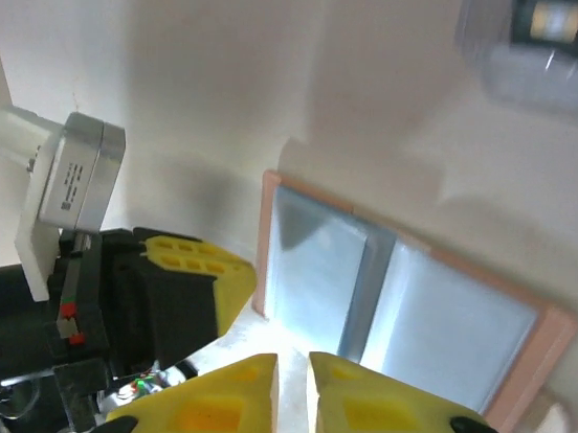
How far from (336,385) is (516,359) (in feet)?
0.406

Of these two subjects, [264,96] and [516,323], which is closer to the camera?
[516,323]

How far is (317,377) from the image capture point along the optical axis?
0.078m

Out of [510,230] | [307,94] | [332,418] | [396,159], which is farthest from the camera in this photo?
[307,94]

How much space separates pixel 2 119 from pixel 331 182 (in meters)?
0.146

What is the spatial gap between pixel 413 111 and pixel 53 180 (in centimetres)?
14.7

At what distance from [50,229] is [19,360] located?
5.9 cm

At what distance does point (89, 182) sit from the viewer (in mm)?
170

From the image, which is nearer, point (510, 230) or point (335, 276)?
point (510, 230)

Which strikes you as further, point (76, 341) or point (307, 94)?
point (307, 94)

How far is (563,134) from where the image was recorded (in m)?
0.135

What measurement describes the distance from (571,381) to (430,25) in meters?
0.146

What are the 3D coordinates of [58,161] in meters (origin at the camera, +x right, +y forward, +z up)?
(-0.091, 0.161, 0.022)

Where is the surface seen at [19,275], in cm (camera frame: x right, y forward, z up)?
(-12.6, 19.0, -2.8)

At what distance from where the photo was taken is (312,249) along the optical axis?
0.221 meters

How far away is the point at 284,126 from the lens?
218 mm

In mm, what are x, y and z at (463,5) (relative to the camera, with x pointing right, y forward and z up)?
(61, 144, 74)

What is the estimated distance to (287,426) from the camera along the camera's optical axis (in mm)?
310

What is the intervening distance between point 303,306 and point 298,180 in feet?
0.244

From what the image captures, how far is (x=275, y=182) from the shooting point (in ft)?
0.768

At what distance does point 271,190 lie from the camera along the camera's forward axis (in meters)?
0.239

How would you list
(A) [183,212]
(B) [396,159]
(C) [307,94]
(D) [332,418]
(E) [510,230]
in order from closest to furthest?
(D) [332,418] < (E) [510,230] < (B) [396,159] < (C) [307,94] < (A) [183,212]

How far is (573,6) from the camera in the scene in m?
0.100
